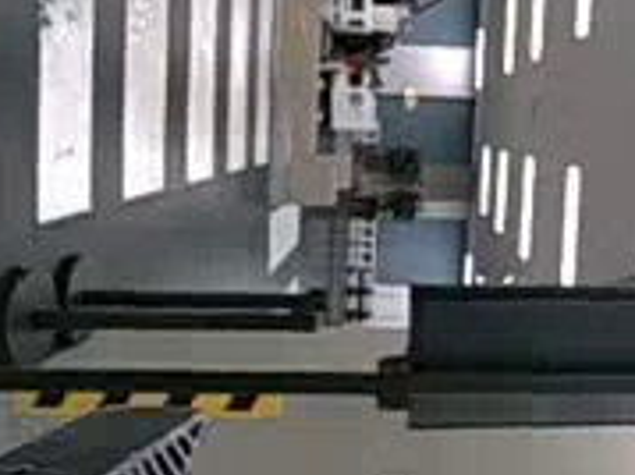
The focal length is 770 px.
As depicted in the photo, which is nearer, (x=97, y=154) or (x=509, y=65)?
(x=97, y=154)

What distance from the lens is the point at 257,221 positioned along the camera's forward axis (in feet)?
19.520

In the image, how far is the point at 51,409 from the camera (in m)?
2.518

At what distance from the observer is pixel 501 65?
32.103ft

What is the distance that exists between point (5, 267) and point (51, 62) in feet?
2.161

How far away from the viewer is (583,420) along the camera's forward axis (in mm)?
1726

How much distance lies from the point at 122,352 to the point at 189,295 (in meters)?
0.265

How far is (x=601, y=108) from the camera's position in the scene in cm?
536.4

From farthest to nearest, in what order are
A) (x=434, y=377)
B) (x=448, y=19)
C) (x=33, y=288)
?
(x=448, y=19), (x=33, y=288), (x=434, y=377)

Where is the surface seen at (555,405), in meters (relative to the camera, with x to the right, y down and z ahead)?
(0.537, 0.386, 1.698)

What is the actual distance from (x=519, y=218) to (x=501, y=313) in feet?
22.743

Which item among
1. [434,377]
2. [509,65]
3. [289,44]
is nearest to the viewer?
[434,377]

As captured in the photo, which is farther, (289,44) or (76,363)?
(289,44)

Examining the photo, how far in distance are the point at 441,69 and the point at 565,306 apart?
952.9 centimetres

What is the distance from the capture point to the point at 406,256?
11.423 meters

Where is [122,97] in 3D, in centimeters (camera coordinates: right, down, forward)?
(-73.6, -55.4, 320.9)

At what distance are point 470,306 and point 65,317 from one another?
1.323 m

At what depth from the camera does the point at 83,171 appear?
2.886 meters

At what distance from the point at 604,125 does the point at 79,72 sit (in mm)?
3787

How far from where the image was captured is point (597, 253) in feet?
17.624

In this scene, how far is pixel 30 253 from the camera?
2549 mm

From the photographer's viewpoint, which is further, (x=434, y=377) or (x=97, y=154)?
(x=97, y=154)

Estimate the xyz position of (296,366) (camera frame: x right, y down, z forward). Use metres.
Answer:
(-0.051, 0.403, 2.506)
